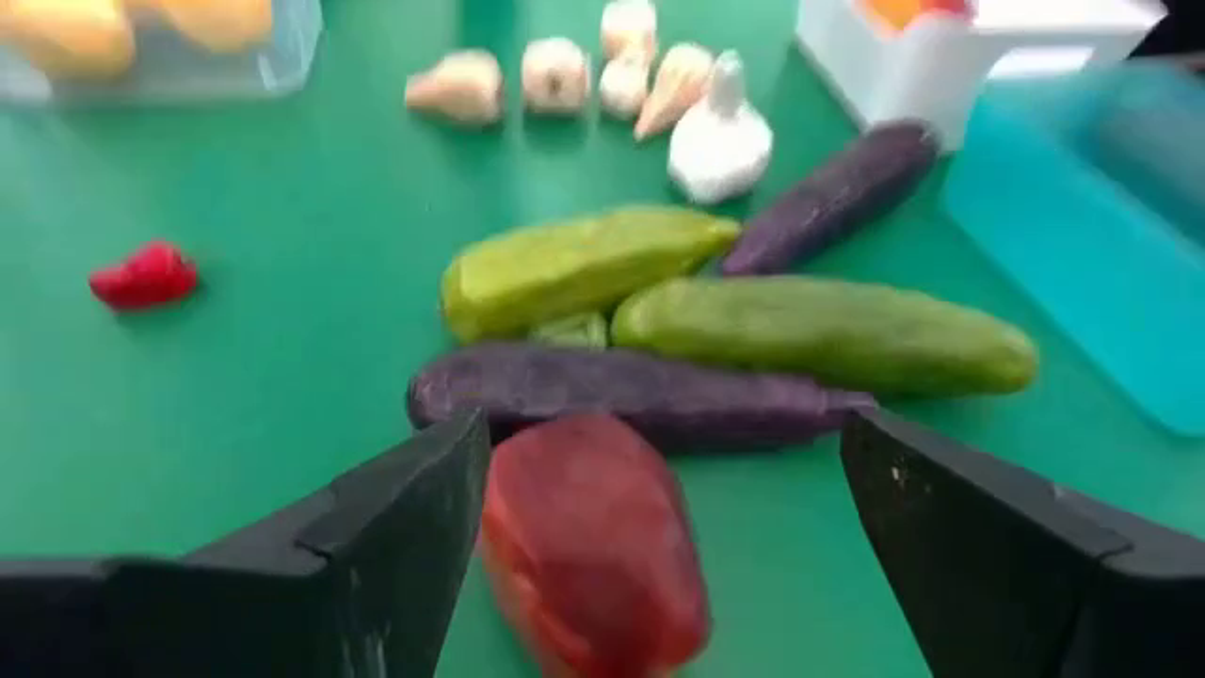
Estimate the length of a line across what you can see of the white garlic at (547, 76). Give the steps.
Physical size: about 4.0 cm
Edge pixels: (522, 76), (588, 76)
Size in pixels = 588 - 522 = 66 px
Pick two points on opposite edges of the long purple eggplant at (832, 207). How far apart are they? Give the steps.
Physical size: about 3.3 cm
Edge pixels: (809, 176), (850, 230)
Size in pixels = sqrt((850 - 809)^2 + (230 - 176)^2) = 68 px
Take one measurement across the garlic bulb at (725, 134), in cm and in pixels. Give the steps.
Physical size: about 5.0 cm
Edge pixels: (689, 112), (767, 160)
Size in pixels = sqrt((767 - 689)^2 + (160 - 112)^2) = 92 px
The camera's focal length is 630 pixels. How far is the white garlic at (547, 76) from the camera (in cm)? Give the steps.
Depth = focal length * physical size / size in pixels = 630 * 4.0 / 66 = 38.2 cm
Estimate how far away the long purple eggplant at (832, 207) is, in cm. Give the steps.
Depth = focal length * physical size / size in pixels = 630 * 3.3 / 68 = 30.6 cm
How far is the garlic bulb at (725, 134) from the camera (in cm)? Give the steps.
Depth = focal length * physical size / size in pixels = 630 * 5.0 / 92 = 34.2 cm
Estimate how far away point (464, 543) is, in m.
0.10
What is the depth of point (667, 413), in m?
0.22
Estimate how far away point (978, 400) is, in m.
0.26
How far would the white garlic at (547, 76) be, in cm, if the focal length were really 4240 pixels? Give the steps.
Depth = focal length * physical size / size in pixels = 4240 * 4.0 / 66 = 257.0 cm
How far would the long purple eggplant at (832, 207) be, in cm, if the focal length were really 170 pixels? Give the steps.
Depth = focal length * physical size / size in pixels = 170 * 3.3 / 68 = 8.2 cm
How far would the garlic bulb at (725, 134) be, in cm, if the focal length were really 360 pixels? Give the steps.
Depth = focal length * physical size / size in pixels = 360 * 5.0 / 92 = 19.6 cm
